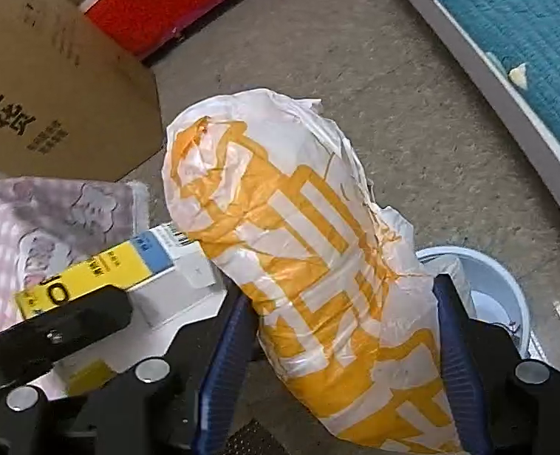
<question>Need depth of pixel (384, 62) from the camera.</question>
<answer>approx. 108.2cm</answer>
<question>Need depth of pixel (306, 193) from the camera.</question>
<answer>approx. 10.1cm</answer>
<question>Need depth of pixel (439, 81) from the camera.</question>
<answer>approx. 98.9cm</answer>
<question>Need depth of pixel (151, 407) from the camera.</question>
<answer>approx. 7.5cm</answer>
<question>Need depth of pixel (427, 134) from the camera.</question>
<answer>approx. 97.1cm</answer>
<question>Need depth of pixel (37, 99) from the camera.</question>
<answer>approx. 108.0cm</answer>
